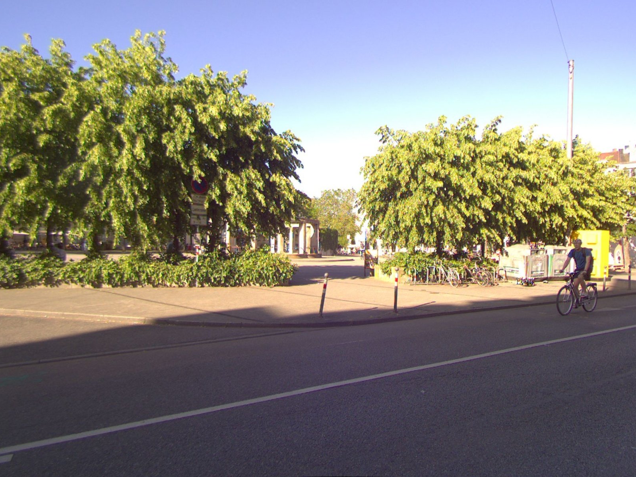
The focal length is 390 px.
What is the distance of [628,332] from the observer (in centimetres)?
675

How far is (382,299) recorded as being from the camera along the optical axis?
1096 centimetres

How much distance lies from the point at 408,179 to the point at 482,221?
4.63 m

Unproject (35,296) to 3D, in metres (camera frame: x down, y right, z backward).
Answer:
(1.45, -7.32, -10.64)

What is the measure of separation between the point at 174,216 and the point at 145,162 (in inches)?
109

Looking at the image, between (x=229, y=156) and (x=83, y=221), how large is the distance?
4.87 meters

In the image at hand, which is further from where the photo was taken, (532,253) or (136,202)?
(532,253)

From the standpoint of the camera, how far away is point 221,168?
1339 centimetres

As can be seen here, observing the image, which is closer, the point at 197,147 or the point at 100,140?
the point at 100,140

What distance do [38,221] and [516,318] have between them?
13.8m

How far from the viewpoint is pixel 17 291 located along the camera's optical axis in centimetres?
1142

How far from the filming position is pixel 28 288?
1217 cm

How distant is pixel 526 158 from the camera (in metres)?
17.6

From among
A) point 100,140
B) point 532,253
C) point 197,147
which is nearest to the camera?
point 100,140

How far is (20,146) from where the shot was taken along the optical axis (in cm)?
1256

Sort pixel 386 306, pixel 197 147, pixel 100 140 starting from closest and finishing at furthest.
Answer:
pixel 386 306 < pixel 100 140 < pixel 197 147

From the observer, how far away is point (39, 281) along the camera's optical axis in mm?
12944

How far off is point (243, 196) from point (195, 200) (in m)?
1.61

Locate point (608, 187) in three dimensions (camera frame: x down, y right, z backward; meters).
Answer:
(-2.68, 15.78, -20.33)

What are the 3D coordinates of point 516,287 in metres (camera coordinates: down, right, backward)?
(1.75, 7.32, -14.00)

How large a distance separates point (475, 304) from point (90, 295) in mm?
10419

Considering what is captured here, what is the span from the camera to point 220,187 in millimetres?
13630

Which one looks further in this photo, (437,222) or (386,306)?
(437,222)
